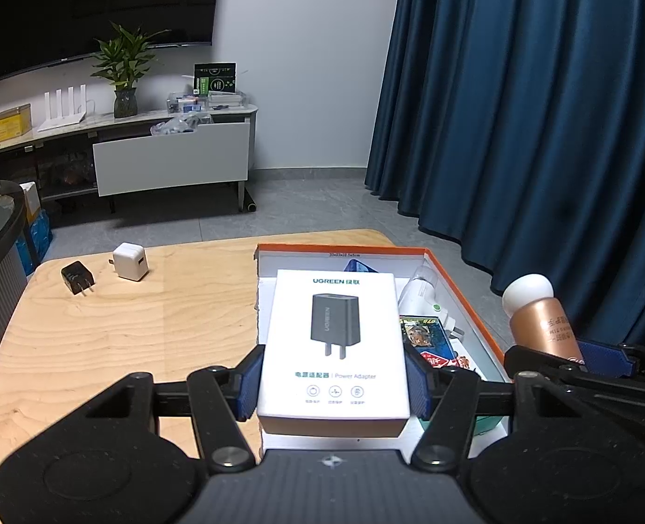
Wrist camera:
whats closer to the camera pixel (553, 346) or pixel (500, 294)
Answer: pixel (553, 346)
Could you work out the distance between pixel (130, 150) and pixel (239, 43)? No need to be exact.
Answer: approx. 80 cm
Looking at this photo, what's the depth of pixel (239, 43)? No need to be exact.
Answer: approx. 143 cm
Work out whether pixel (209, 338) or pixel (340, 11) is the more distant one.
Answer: pixel (340, 11)
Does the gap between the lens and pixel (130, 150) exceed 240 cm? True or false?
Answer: false
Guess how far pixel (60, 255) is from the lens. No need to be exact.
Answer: approx. 109 cm
